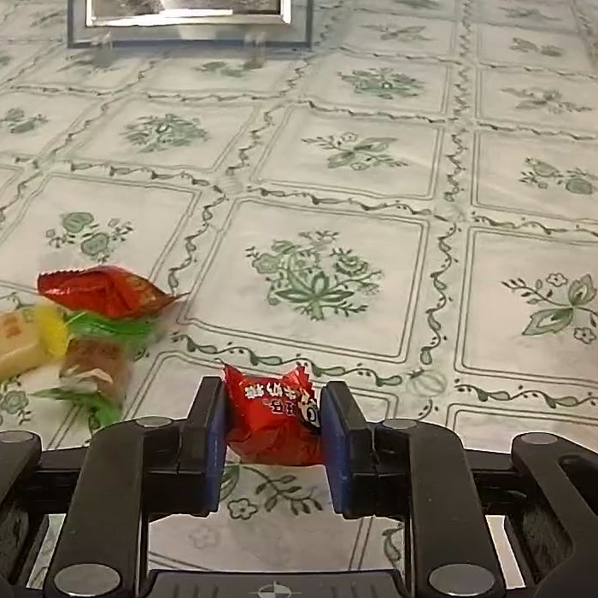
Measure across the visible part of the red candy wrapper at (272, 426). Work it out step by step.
Actual size ≈ 1.9 cm
Edges: (270, 377), (274, 464)
Size in the image = sqrt((274 - 270)^2 + (464 - 377)^2) = 87 px
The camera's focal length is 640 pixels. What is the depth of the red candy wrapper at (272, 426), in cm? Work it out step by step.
Distance = focal length * actual size / size in the image = 640 * 1.9 / 87 = 14.0 cm
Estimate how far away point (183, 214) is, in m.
0.278
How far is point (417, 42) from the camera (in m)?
0.421
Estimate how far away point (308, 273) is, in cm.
24.4
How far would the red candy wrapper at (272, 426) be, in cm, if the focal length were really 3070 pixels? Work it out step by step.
Distance = focal length * actual size / size in the image = 3070 * 1.9 / 87 = 67.0 cm
